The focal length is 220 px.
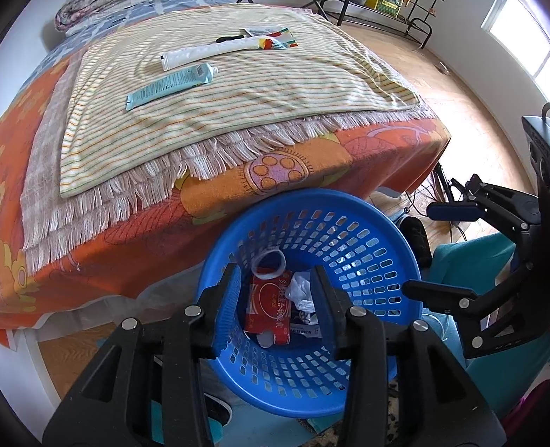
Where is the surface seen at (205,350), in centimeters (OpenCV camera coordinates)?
(-2.4, 4.5, 6.3)

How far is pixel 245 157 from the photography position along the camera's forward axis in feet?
0.580

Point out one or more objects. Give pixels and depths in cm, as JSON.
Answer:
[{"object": "white tube", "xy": [210, 53], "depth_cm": 21.0}, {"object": "teal tube", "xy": [171, 85], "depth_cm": 17.9}, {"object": "striped fringed blanket", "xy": [237, 98], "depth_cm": 19.5}, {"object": "orange flowered sheet", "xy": [97, 247], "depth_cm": 13.2}, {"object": "red box", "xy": [269, 306], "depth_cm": 38.8}, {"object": "blue slotted basket", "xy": [343, 218], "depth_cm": 27.0}]

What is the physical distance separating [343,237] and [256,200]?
0.568 feet

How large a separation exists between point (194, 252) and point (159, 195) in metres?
0.091

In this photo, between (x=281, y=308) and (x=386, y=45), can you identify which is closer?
(x=281, y=308)

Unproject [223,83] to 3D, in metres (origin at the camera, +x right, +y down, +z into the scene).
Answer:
(-0.056, -0.152, 0.197)

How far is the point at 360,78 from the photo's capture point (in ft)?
0.834

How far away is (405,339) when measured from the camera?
62mm

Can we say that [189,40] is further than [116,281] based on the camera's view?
Yes

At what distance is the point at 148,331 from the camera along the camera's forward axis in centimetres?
6.8

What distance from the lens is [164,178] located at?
0.159m

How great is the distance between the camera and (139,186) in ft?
0.502

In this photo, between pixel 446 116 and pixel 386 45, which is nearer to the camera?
pixel 446 116

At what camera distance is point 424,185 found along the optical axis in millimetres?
618

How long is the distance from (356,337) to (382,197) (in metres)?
0.585

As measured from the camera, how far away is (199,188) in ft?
0.529

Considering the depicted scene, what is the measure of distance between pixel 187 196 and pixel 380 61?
0.471 m
